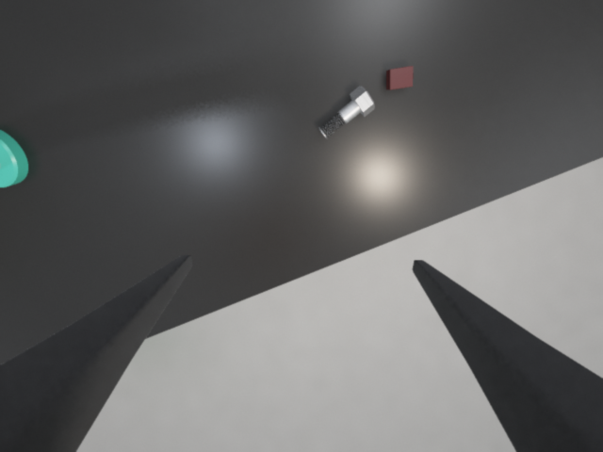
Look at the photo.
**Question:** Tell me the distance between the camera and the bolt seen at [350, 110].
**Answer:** about 0.36 meters

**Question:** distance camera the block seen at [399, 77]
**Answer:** about 0.35 meters

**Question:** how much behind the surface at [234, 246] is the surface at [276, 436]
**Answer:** about 1.87 meters

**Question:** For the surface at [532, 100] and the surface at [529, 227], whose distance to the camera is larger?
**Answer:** the surface at [529, 227]

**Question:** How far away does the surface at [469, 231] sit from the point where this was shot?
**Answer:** about 1.48 meters

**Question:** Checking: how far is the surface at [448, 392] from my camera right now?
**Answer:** about 2.07 meters

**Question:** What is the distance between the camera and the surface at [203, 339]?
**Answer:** about 1.86 meters

